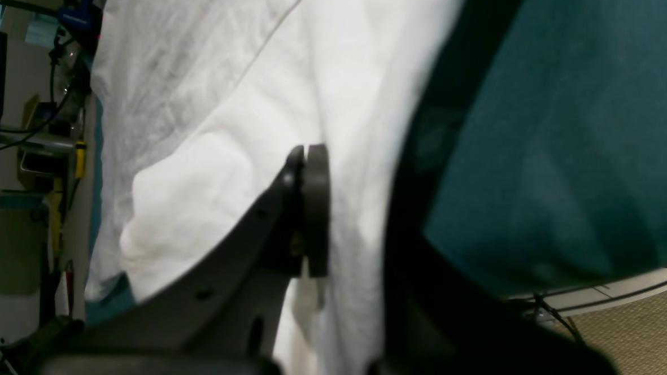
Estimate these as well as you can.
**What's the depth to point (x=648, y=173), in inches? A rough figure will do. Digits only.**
3

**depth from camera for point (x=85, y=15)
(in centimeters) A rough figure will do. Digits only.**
61

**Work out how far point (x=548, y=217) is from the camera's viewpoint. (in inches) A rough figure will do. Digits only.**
3

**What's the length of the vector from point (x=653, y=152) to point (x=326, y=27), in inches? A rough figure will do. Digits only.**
4

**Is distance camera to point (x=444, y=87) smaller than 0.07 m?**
no

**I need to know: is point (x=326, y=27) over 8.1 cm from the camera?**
yes

